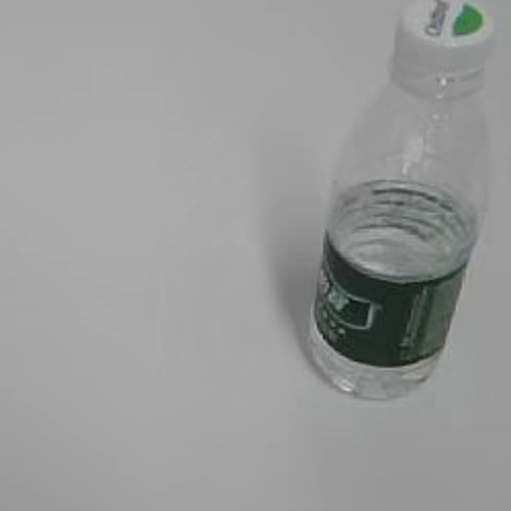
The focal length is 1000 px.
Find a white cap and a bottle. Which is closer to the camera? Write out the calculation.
White cap: pixel (446, 35), depth ~ 33.2 cm
Bottle: pixel (413, 164), depth ~ 36.6 cm
Depths: 33.2 < 36.6
Closer: white cap
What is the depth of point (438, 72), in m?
0.337
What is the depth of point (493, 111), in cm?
58.2
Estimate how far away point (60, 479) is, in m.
0.417
